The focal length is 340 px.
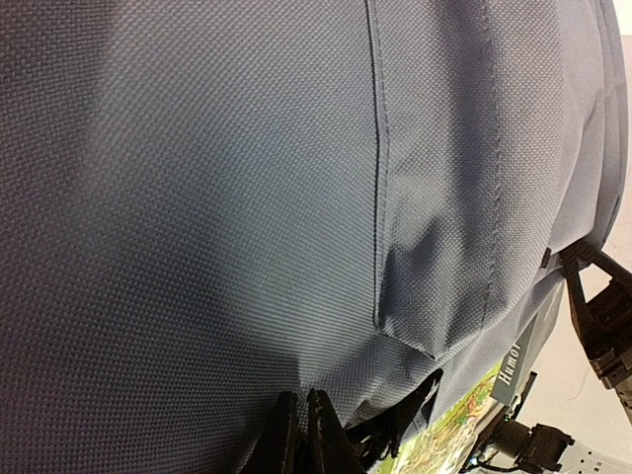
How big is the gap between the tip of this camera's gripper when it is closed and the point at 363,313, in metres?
0.033

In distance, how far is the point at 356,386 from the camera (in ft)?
0.350

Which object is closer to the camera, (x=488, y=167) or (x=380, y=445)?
(x=488, y=167)

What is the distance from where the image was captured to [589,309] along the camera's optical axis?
188mm

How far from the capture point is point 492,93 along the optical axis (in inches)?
2.95

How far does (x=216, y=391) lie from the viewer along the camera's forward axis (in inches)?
3.00

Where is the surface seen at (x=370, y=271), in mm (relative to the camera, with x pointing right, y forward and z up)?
(19, 102, -12)

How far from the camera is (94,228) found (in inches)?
2.14

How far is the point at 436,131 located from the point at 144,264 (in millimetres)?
81

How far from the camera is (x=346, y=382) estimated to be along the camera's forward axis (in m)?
0.104

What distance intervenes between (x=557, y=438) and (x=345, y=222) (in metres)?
0.584

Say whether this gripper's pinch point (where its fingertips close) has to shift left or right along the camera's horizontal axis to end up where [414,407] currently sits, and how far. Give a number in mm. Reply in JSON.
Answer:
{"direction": "right", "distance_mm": 42}

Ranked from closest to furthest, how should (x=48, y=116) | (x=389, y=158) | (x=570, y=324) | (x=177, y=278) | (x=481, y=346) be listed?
(x=48, y=116) → (x=177, y=278) → (x=389, y=158) → (x=481, y=346) → (x=570, y=324)

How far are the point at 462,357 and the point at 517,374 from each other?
279 mm

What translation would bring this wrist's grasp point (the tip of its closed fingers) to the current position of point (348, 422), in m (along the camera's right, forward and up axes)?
(0.014, 0.013, -0.017)

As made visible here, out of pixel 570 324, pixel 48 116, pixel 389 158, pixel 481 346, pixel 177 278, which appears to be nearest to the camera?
pixel 48 116

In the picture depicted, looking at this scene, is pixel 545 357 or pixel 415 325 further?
pixel 545 357

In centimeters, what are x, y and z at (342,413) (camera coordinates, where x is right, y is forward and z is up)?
(1.2, 10.4, -6.3)

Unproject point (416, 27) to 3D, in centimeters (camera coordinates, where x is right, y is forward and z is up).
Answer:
(2.9, 7.5, 5.4)

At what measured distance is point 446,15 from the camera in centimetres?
7.2

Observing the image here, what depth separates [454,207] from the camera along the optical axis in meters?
0.094

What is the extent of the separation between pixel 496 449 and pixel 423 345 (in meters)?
0.560

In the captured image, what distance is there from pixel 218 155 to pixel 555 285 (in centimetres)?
25.6

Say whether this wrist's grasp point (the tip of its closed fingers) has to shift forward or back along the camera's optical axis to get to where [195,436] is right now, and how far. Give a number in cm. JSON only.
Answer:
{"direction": "back", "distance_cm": 2.0}

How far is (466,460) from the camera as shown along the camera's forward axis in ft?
1.418

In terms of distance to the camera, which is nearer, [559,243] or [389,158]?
[389,158]
